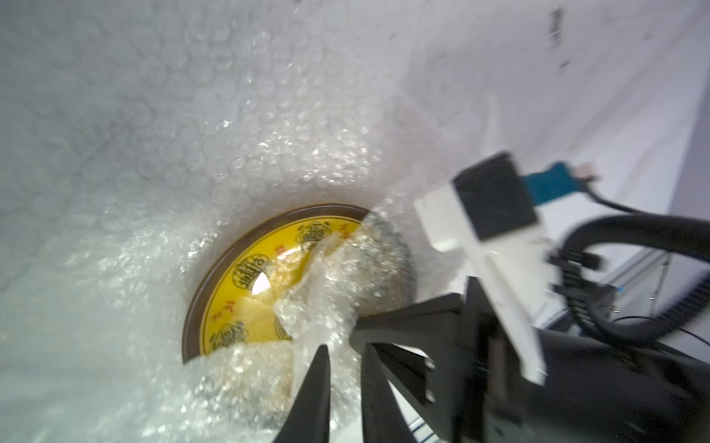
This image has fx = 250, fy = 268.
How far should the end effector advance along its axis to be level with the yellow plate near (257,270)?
That'd be 0.053m.
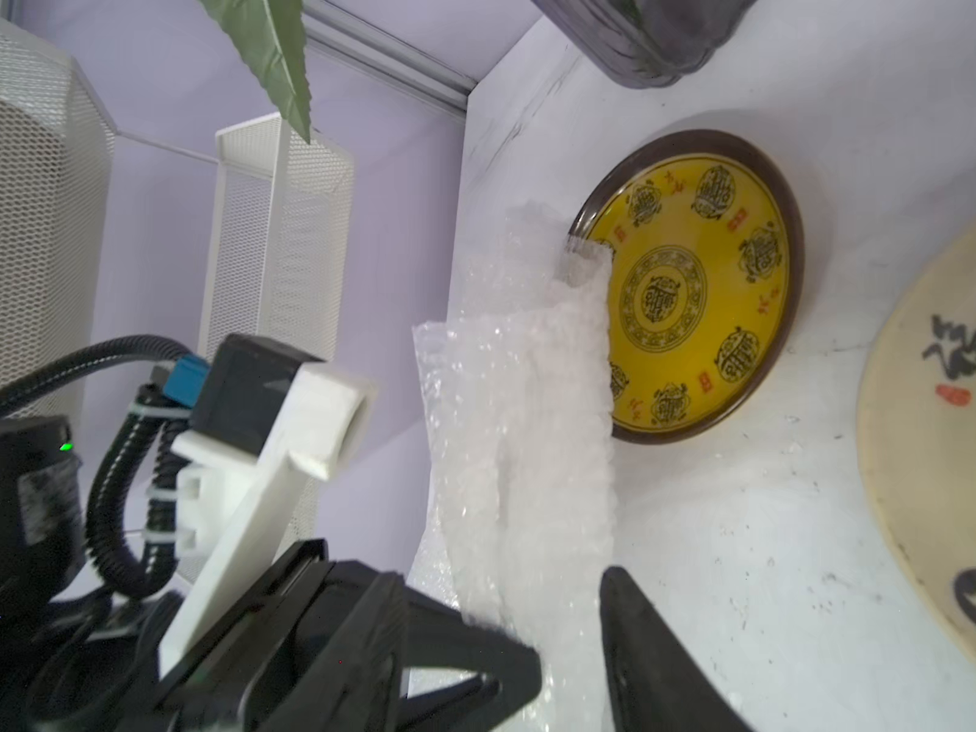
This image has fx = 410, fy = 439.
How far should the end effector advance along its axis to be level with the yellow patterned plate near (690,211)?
That'd be 0.183m.
